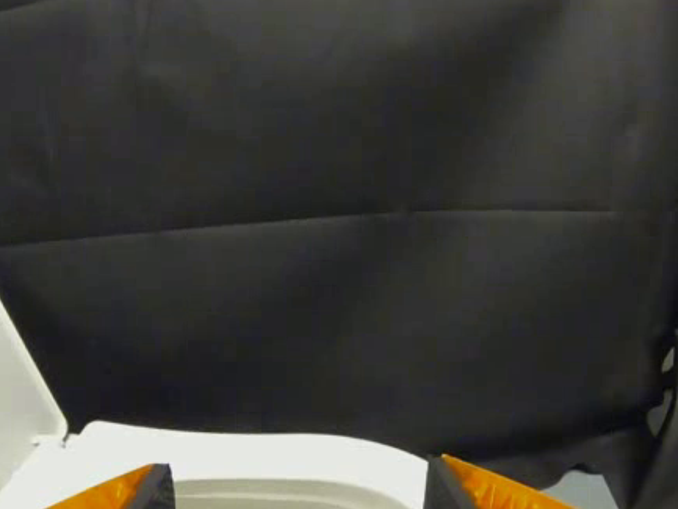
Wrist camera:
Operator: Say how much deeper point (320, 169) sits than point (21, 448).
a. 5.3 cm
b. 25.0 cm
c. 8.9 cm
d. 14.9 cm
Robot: b
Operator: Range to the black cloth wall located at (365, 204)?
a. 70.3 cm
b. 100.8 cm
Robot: a
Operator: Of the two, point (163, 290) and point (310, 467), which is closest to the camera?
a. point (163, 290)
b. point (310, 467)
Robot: b
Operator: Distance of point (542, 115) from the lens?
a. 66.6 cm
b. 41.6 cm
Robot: a
